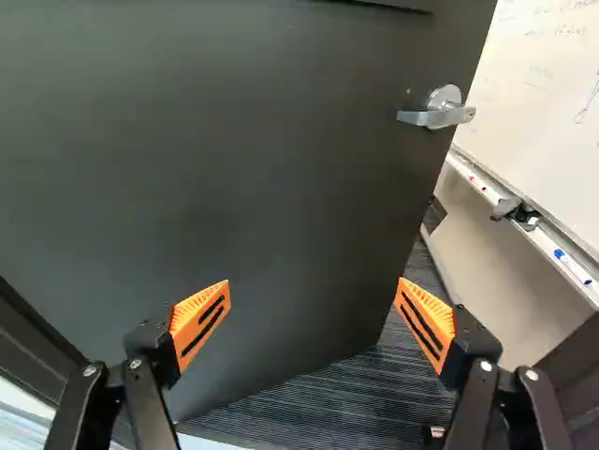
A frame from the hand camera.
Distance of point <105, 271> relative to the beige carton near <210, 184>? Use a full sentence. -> I can't find the beige carton in this picture.
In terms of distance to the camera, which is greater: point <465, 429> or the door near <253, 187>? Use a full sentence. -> Depth comparison of point <465, 429> and the door near <253, 187>: the farther is the door near <253, 187>.
